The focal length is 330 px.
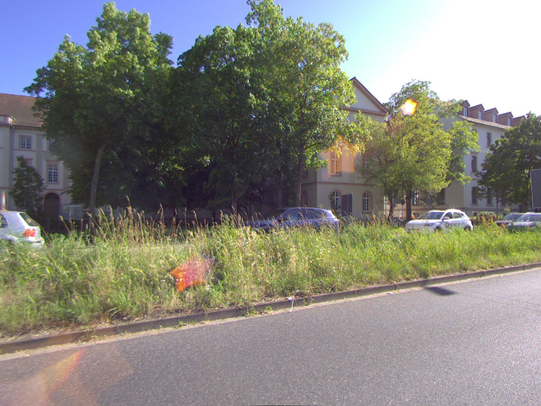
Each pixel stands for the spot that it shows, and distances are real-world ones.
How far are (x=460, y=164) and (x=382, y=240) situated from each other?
43033 mm

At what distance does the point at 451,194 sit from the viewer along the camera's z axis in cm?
4533

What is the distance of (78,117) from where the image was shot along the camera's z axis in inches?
682

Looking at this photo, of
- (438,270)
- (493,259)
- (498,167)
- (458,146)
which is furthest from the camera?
(458,146)

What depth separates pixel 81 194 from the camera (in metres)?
24.9

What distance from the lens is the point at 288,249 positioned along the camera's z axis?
6586 millimetres

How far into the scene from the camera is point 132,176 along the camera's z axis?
24.6m

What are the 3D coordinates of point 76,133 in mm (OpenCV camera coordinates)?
(-10886, -3722, 19173)

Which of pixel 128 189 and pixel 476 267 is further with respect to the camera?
pixel 128 189

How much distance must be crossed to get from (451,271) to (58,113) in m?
19.2

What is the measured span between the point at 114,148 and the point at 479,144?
153 feet

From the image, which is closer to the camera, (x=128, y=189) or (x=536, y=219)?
(x=536, y=219)

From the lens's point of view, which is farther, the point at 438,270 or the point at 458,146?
the point at 458,146

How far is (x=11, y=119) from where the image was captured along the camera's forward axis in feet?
150

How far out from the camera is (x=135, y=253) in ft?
18.1

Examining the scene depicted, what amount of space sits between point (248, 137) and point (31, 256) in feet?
69.7

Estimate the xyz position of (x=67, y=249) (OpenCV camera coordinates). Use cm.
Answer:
(-331, 72, 557)

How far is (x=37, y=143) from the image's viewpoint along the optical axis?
152 feet

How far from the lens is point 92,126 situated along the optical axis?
59.7ft

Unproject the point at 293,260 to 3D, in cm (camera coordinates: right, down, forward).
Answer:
(42, 98, 586)

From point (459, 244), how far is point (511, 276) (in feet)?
4.98

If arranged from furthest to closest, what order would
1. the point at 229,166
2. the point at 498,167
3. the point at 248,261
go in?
the point at 498,167
the point at 229,166
the point at 248,261

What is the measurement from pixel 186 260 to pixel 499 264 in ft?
25.0
